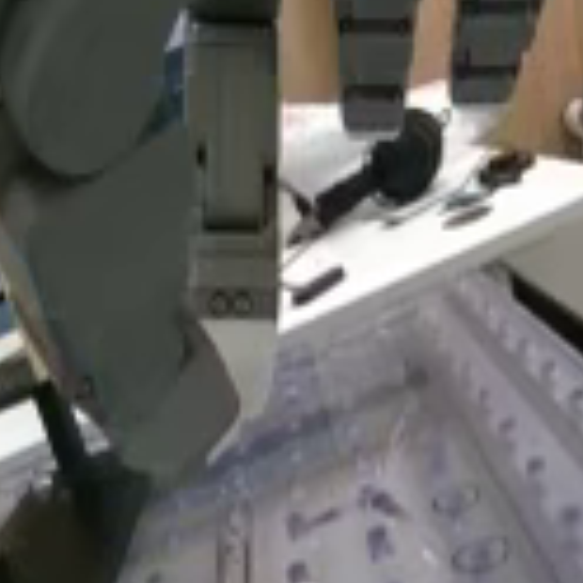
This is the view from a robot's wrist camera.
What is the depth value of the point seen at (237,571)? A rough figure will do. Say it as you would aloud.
eight inches
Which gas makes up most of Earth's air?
Nitrogen
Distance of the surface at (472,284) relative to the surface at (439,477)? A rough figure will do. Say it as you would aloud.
six inches
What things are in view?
Grey robot parts, a white table, a black device, small dark items, printed clear plastic
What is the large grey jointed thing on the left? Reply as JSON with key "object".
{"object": "robot arm part"}
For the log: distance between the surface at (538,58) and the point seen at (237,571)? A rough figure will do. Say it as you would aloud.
one hundred inches
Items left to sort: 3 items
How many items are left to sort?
There are 3 items left to sort.
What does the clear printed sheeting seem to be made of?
Plastic
